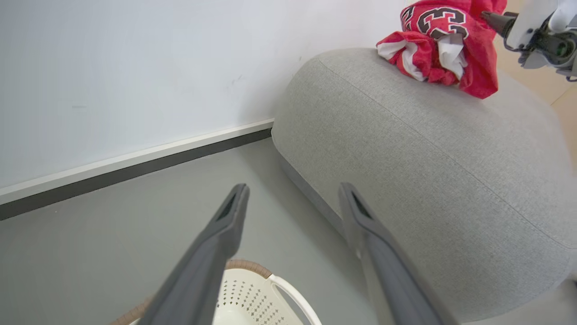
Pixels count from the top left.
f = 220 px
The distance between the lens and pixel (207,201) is 52.0 cm.
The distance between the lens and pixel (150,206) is 47.2 cm.
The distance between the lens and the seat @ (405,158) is 33.3 cm.
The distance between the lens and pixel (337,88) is 39.4 cm.
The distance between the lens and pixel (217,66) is 45.8 cm.
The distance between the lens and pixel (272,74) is 56.9 cm.
